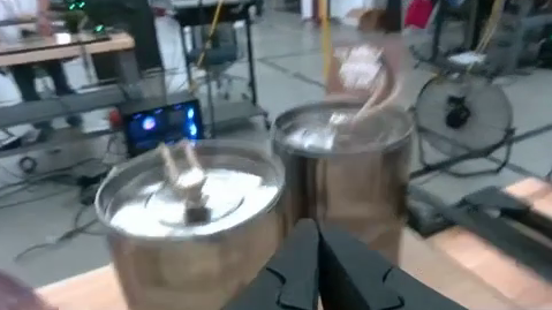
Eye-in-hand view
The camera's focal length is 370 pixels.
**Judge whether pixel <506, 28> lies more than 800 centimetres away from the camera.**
no

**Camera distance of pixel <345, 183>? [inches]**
7 inches

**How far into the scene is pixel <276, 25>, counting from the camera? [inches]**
242 inches

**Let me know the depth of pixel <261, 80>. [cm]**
414 centimetres

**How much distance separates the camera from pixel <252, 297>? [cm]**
6 centimetres

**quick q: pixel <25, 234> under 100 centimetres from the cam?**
no

